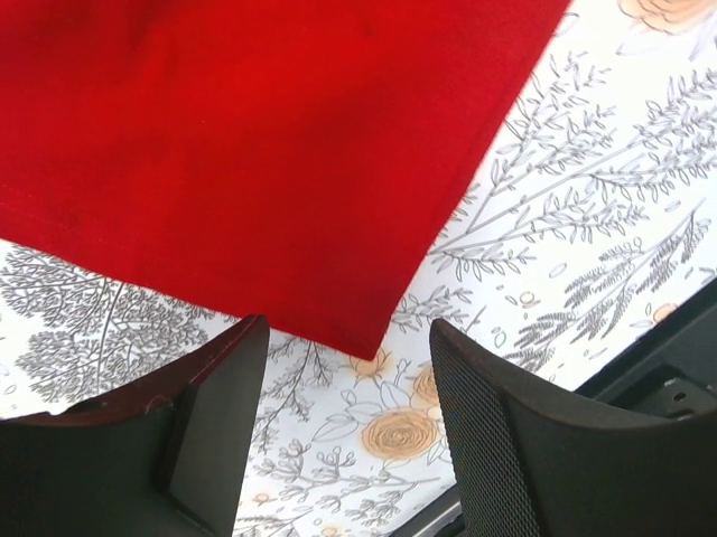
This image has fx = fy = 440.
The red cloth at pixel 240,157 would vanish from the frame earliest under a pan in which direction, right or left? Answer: Right
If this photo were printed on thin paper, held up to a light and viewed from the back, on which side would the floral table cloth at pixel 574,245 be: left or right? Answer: Left
